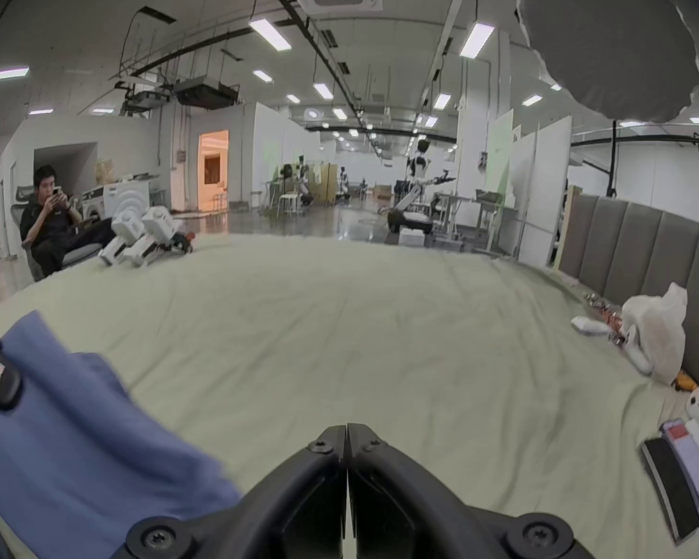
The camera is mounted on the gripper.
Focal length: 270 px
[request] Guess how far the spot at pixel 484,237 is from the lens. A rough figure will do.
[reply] 174 inches
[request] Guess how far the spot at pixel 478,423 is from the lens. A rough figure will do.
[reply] 9 inches
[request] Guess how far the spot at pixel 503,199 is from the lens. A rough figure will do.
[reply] 126 inches
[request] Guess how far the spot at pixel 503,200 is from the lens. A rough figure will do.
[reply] 126 inches
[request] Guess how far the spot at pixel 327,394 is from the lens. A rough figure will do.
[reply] 11 inches
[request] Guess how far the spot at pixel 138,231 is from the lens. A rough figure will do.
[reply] 31 inches
